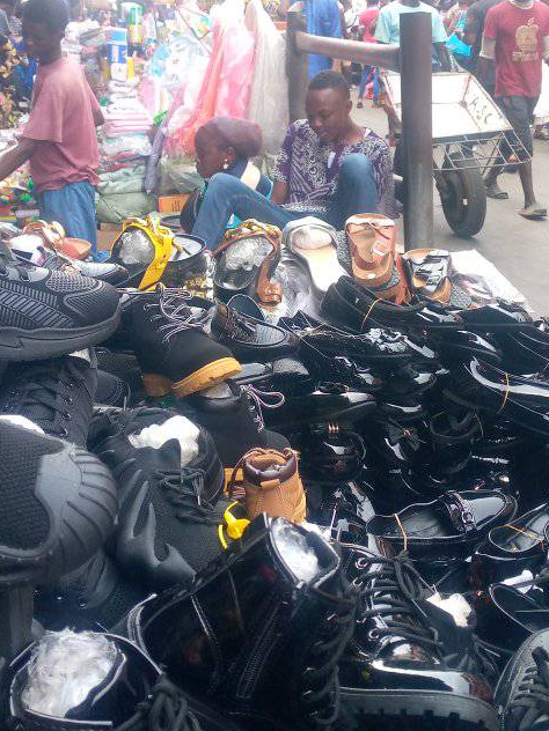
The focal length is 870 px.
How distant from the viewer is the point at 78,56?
12.1 m

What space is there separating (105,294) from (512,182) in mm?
7474

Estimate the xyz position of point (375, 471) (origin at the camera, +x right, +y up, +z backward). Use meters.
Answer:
(0.27, -0.28, -2.37)

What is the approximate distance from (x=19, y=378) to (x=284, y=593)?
0.98 m

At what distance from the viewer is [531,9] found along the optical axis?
7.20 m

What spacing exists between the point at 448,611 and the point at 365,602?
24cm

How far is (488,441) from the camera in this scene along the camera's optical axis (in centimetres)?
239

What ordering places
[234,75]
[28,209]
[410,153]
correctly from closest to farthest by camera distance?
[410,153] → [28,209] → [234,75]

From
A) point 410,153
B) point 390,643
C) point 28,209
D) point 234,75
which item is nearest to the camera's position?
point 390,643

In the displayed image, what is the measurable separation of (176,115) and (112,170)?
682 mm

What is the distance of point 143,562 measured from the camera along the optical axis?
5.07 feet

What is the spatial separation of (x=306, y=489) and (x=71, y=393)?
2.14ft

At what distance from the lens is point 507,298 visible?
138 inches

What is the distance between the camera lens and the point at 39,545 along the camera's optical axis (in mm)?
1261

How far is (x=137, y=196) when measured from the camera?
5987mm

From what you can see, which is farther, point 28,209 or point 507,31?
point 507,31

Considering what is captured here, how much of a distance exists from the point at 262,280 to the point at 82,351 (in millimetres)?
1050

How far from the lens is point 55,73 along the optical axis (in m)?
4.44

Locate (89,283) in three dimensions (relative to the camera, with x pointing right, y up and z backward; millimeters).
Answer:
(-433, 195, -2081)

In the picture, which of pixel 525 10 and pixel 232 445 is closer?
pixel 232 445

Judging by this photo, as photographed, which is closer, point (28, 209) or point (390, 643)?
point (390, 643)

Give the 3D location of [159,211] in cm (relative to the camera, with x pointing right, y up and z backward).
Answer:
(-76, 102, -576)

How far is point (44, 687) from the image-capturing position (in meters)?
1.22
